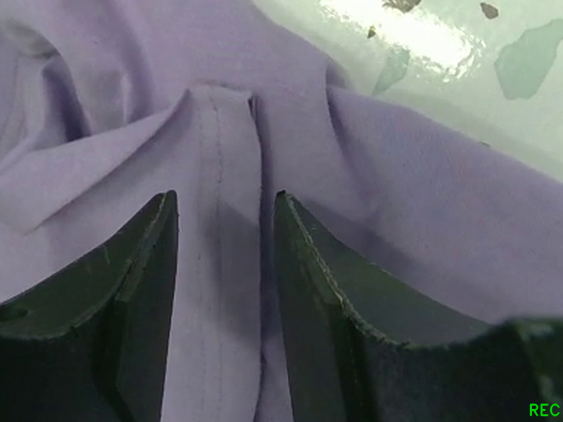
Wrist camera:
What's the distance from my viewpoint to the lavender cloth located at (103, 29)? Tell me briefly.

It's 17.5 cm away.

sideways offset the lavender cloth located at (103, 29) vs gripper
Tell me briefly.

3.7 cm to the left, approximately.

